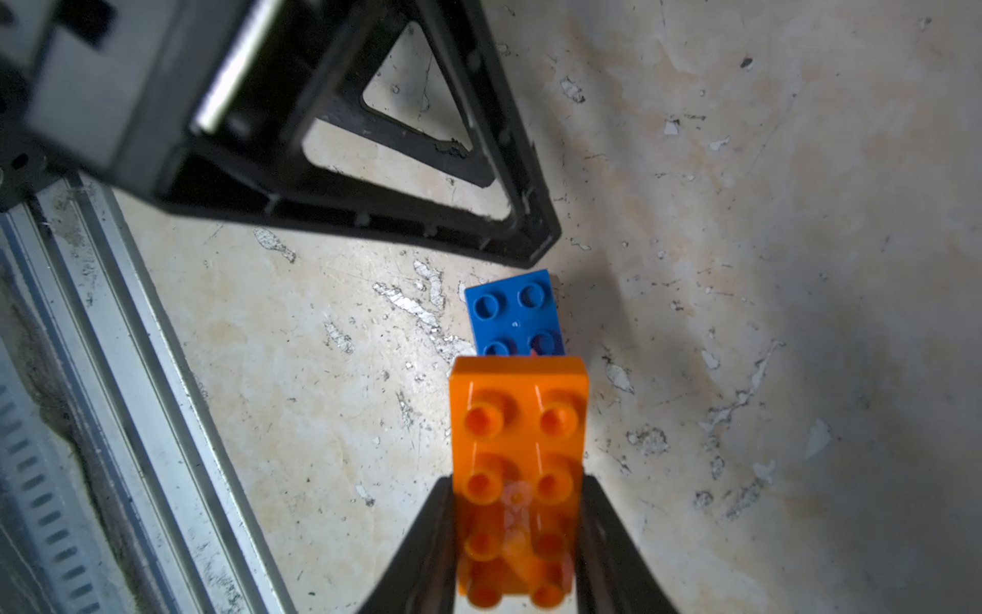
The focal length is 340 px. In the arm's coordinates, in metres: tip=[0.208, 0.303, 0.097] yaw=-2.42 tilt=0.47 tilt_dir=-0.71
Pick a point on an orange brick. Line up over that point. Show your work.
Orange brick: at (520, 420)
Where the gripper would land: (506, 496)
Gap right in the image: about 0.005 m
Gap up in the image: about 0.025 m
Image right, in the arm's axes = (cos(yaw), sin(yaw)) = (cos(-2.42), sin(-2.42)) = (-0.751, -0.661)
Image up, in the arm's axes = (-sin(yaw), cos(yaw)) = (0.661, -0.751)
Move = gap right * image right + gap up * image up = 0.005 * (-0.751, -0.661) + 0.025 * (0.661, -0.751) = (0.013, -0.022) m
Target = tip + move = (0.208, 0.303) + (0.013, -0.022) = (0.221, 0.281) m
Length of the move = sqrt(0.013^2 + (-0.022)^2) = 0.026 m
Lined up to begin with (within 0.02 m)? 0.026 >= 0.02, so no
